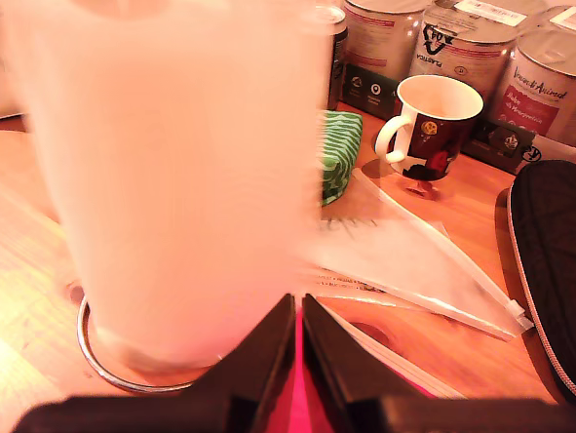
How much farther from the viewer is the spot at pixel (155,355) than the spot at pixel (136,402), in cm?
23.0 cm behind.
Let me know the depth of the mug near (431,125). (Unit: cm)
Roughly 40.7 cm.
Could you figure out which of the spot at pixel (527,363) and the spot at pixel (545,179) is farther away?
The spot at pixel (545,179) is the farther one.
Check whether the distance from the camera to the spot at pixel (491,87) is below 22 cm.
No
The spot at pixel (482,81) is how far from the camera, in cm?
I'd say 45.6 cm.
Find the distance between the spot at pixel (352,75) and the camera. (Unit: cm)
Maybe 52.8 cm.
